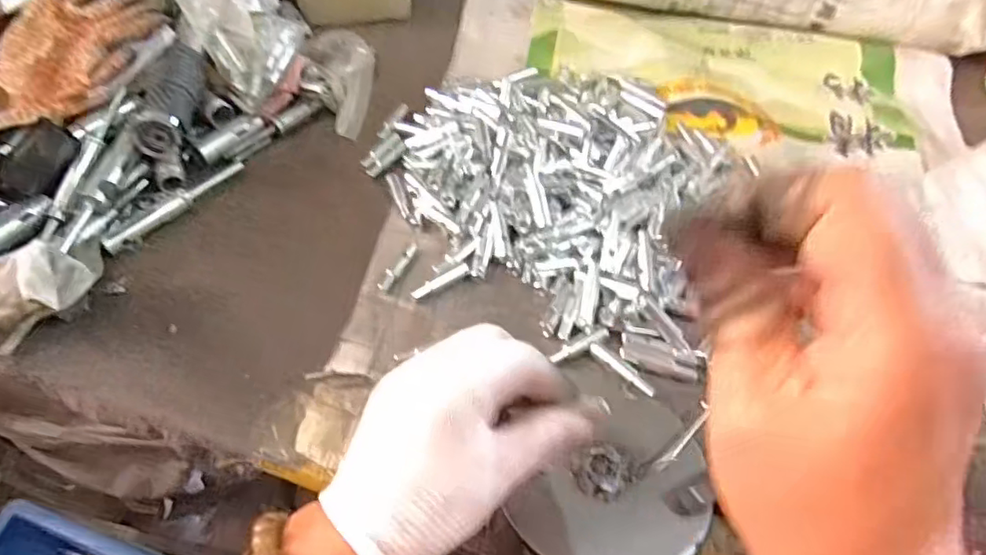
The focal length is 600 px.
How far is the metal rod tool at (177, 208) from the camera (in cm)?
51.8
